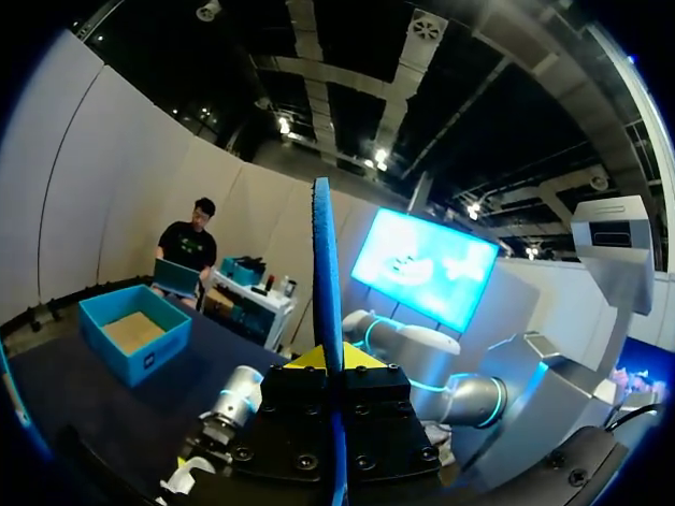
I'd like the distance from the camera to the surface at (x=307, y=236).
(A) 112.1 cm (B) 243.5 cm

B

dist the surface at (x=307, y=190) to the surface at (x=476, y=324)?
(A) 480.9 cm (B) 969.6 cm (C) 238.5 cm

C

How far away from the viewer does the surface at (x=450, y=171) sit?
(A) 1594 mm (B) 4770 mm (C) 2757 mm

B

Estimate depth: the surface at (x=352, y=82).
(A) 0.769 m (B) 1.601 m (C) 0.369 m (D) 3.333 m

D

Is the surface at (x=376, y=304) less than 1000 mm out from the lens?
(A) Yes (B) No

B

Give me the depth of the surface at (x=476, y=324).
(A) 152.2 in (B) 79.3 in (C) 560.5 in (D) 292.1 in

B

